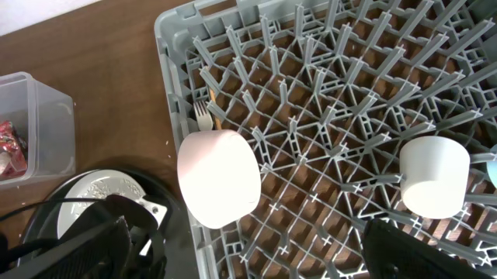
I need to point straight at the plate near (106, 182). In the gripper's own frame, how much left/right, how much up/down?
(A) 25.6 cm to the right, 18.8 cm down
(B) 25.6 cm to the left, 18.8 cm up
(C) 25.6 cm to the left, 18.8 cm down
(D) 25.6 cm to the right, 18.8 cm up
(C) 25.6 cm to the left, 18.8 cm down
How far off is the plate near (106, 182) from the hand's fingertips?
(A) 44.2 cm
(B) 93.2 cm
(A) 44.2 cm
